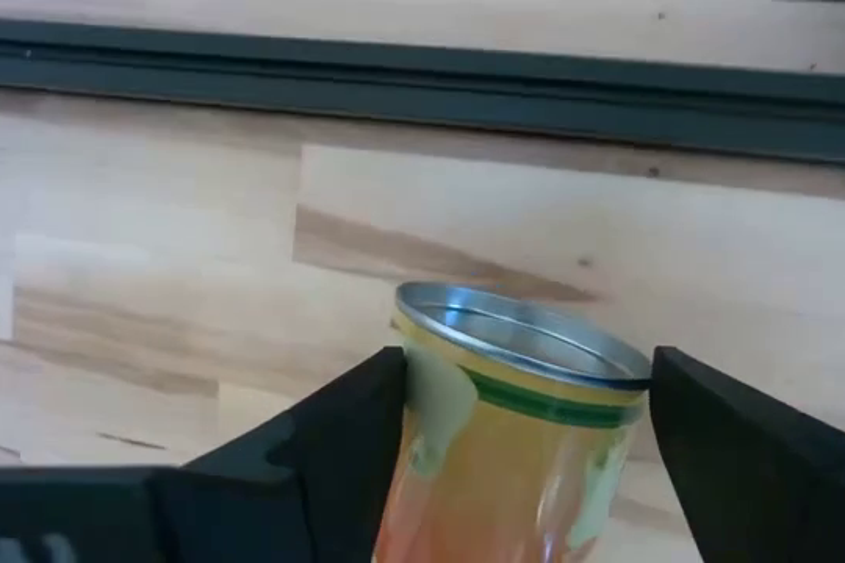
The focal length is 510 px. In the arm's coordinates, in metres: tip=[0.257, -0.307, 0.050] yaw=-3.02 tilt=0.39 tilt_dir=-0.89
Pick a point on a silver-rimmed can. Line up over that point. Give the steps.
Silver-rimmed can: pixel (509, 430)
Spot straight below the gripper: (527, 371)
Gap right in the picture ≈ -0.002 m
Gap up in the picture ≈ -0.009 m
Picture right, in the arm's axes = (cos(yaw), sin(yaw)) = (cos(-3.02), sin(-3.02)) = (-0.993, -0.121)
Picture up, in the arm's axes = (-sin(yaw), cos(yaw)) = (0.121, -0.993)
Move = gap right · picture right + gap up · picture up = -0.002 · (-0.993, -0.121) + (-0.009) · (0.121, -0.993) = (0.001, 0.009) m
Goal = tip + move = (0.257, -0.307) + (0.001, 0.009) = (0.258, -0.298) m
Distance to move = √(0.001² + 0.009²) = 0.009 m
Already lined up (within 0.02 m)? 0.009 < 0.02, so yes
